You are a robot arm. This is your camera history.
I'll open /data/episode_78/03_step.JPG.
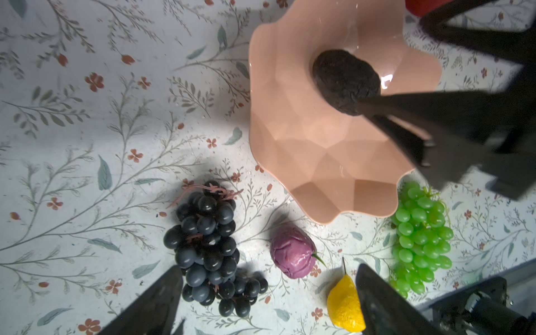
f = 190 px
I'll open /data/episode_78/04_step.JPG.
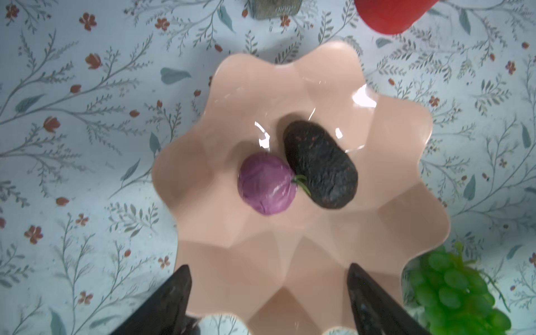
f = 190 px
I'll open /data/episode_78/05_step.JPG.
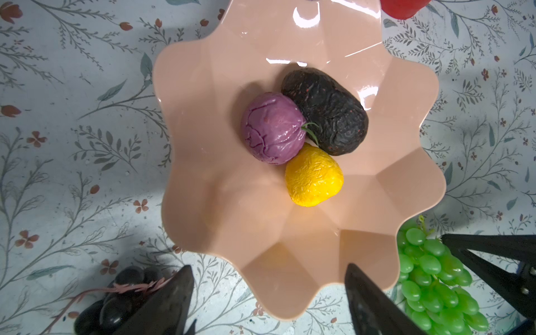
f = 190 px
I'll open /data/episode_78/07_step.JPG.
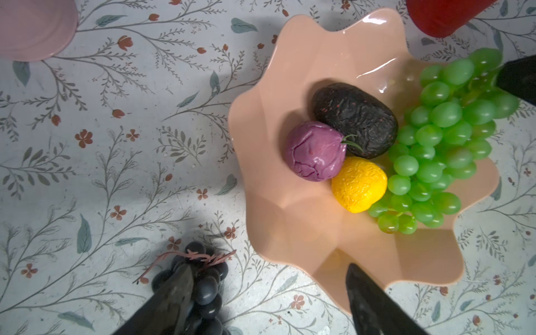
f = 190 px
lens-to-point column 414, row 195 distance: 0.180 metres
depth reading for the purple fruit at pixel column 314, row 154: 0.164 metres
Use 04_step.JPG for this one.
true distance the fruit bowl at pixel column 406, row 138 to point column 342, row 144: 0.058 metres
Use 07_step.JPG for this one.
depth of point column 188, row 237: 0.198 metres
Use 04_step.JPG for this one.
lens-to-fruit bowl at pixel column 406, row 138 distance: 0.181 metres
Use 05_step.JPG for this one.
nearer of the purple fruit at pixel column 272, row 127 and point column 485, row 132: the purple fruit at pixel column 272, row 127
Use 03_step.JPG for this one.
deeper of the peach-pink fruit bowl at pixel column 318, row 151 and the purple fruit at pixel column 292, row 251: the peach-pink fruit bowl
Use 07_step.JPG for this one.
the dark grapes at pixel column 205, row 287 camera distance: 0.143 metres
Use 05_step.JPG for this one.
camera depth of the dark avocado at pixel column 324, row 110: 0.160 metres
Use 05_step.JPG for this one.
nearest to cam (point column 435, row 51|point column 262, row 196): point column 262, row 196
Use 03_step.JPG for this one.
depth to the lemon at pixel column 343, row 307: 0.248 metres
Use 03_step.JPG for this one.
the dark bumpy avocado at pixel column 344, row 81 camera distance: 0.214 metres
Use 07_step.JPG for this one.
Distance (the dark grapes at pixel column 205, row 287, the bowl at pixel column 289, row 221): 0.087 metres
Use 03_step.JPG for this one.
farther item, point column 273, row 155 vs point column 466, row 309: point column 466, row 309
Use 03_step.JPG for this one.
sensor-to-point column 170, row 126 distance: 0.217 metres
